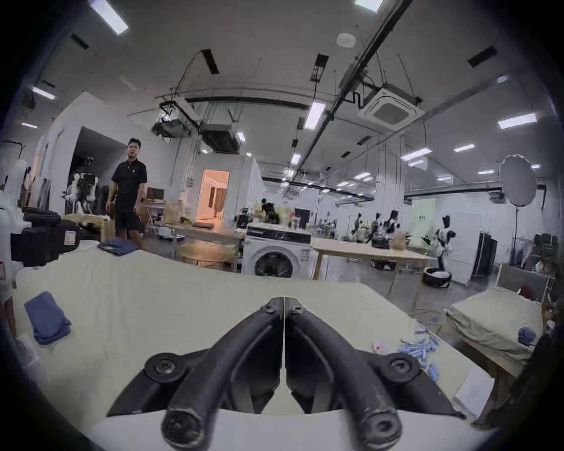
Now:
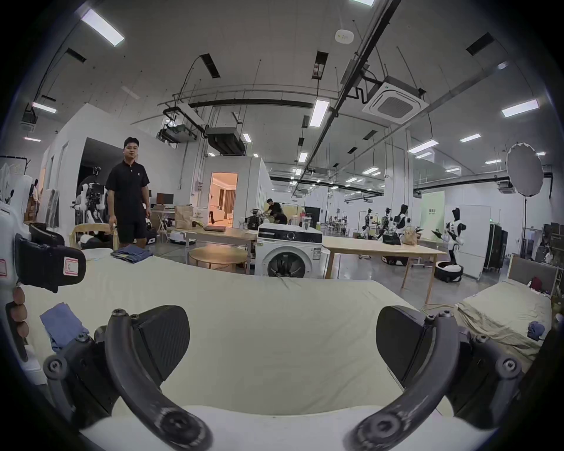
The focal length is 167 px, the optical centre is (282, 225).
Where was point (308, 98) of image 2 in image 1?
[305, 100]
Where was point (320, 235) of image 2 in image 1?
[309, 236]
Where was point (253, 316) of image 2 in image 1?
[239, 314]
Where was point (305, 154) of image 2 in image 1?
[298, 156]
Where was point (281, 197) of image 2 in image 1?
[272, 198]
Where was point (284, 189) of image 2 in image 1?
[275, 190]
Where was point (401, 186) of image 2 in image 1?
[392, 192]
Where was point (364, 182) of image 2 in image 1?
[355, 187]
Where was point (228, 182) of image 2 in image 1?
[220, 180]
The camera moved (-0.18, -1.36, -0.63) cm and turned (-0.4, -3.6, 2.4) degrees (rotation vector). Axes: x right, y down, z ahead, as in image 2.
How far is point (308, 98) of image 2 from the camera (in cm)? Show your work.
Same point in image 1: (305, 100)
Lens distortion: too large to triangulate
Depth by eye ≈ 412.6 cm
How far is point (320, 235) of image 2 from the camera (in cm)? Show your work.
Same point in image 1: (309, 236)
Lens distortion: small
Without the rotation = (309, 236) rotated by (0.4, 3.6, -2.4) degrees = (320, 234)
Shift in y = 234 − 235 = -1 px, too small to triangulate
Depth by eye ≈ 146.8 cm
